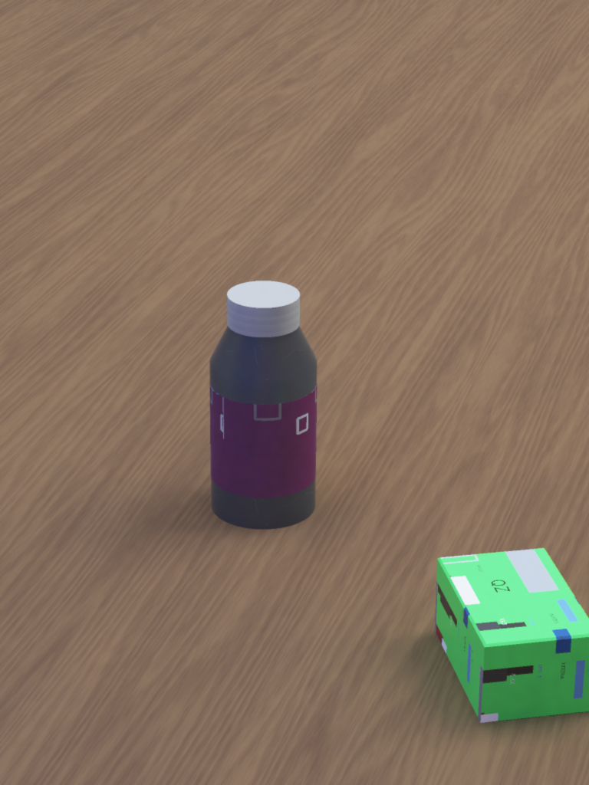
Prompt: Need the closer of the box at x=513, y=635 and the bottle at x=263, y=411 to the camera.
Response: When the box at x=513, y=635 and the bottle at x=263, y=411 are compared by distance to the camera, the closer is the box.

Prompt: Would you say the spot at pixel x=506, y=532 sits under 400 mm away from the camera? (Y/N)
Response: N

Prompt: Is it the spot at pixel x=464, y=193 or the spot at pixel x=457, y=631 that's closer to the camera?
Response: Out of the spot at pixel x=464, y=193 and the spot at pixel x=457, y=631, closest to the camera is the spot at pixel x=457, y=631.

